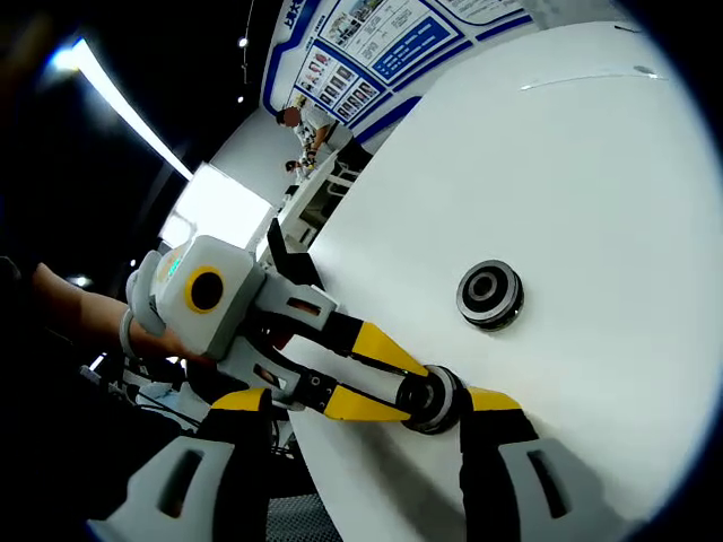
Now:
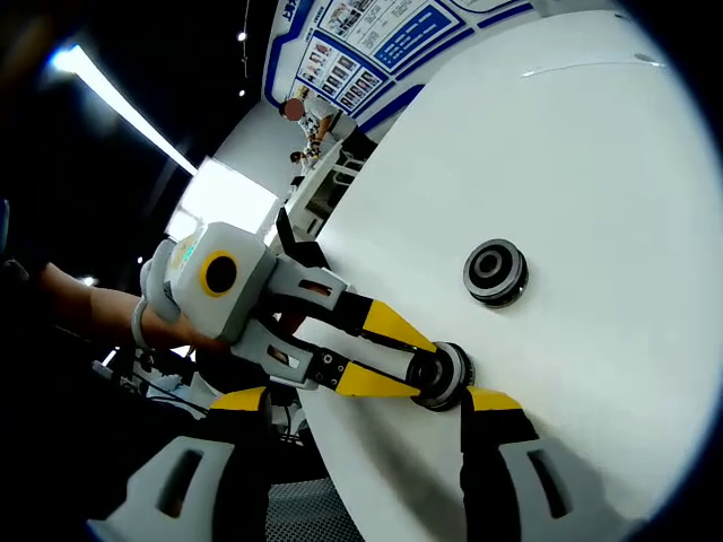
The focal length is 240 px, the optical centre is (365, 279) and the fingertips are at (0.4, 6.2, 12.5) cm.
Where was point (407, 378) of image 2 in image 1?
[397, 402]
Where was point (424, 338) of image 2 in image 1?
[415, 361]
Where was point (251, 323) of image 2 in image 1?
[237, 340]
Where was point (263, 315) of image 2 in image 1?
[251, 332]
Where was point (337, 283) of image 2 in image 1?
[326, 303]
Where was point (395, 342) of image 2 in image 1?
[386, 366]
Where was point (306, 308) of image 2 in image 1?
[295, 326]
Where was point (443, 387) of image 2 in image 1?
[435, 411]
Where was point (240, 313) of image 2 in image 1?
[226, 330]
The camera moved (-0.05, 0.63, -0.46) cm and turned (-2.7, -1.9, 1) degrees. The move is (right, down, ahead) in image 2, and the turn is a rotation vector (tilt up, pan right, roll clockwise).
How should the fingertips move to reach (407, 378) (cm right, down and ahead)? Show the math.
Match in image 1: (397, 402)
Lens distortion: too large to triangulate
Depth by eye ≈ 14.0 cm
Right of the camera ≈ 2.6 cm
Down from the camera ≈ 6.2 cm
From the fingertips = (right, down, depth) − fingertips = (2.6, 6.2, 14.0) − (0.4, 6.2, 12.5) = (2.2, 0.0, 1.5) cm
Would the fingertips close on that exact spot? maybe
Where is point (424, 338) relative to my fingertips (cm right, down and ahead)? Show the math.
Match in image 1: (415, 361)
Lens distortion: too large to triangulate
Depth by eye ≈ 13.3 cm
Right of the camera ≈ 3.4 cm
Down from the camera ≈ 3.4 cm
From the fingertips = (right, down, depth) − fingertips = (3.4, 3.4, 13.3) − (0.4, 6.2, 12.5) = (3.0, -2.8, 0.8) cm
Would the fingertips close on that exact spot? no
